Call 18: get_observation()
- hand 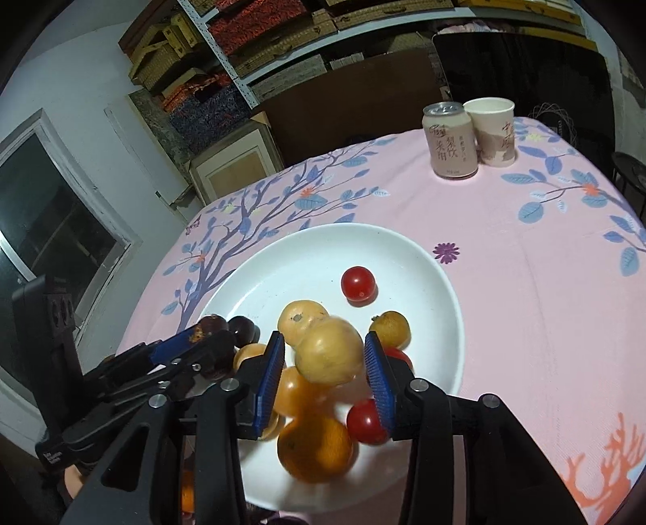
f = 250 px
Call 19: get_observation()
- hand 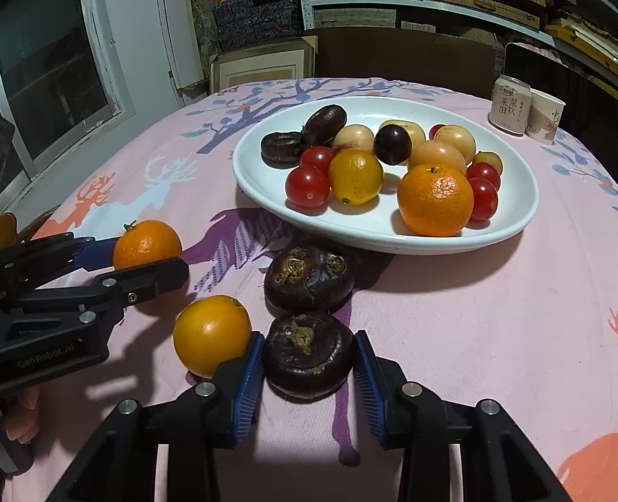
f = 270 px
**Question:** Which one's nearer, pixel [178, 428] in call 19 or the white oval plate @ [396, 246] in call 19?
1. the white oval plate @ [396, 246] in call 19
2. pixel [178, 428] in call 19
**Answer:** 2. pixel [178, 428] in call 19

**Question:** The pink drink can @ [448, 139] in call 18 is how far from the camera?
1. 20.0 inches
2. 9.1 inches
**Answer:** 2. 9.1 inches

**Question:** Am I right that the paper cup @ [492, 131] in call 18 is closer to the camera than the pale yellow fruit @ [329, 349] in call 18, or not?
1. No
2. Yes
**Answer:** 1. No

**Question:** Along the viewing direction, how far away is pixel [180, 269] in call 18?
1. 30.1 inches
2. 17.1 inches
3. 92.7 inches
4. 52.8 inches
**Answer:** 2. 17.1 inches

